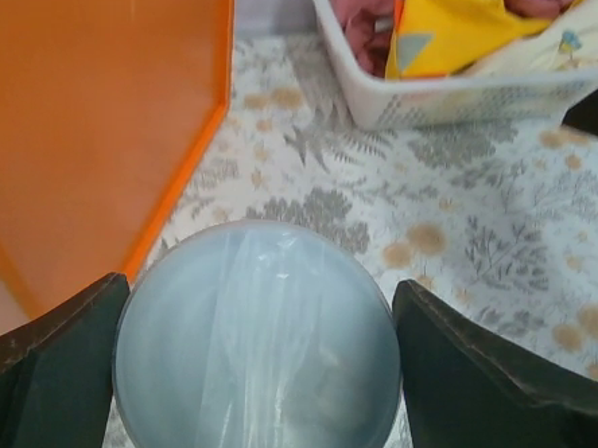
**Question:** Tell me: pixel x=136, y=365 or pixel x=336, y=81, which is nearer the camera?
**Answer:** pixel x=136, y=365

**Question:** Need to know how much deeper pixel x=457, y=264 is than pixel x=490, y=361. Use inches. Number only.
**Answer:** 17.8

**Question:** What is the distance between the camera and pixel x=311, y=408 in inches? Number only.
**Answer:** 5.1

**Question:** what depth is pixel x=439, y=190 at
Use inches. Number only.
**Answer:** 23.2

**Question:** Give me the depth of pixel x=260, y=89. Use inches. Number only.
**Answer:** 25.1

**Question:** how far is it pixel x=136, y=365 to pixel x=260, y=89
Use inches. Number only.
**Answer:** 21.6

